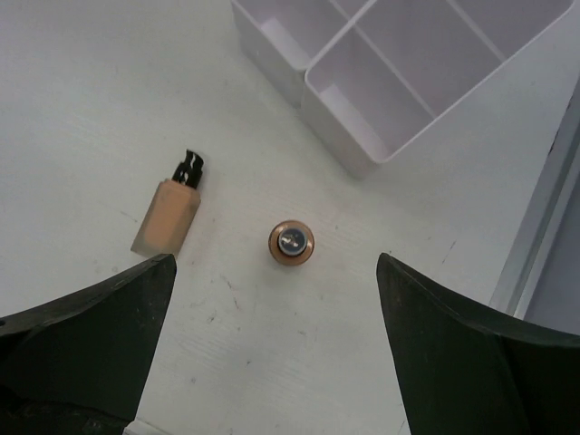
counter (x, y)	(82, 82)
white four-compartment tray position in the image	(340, 145)
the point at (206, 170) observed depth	13 inches
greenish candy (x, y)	not in the image
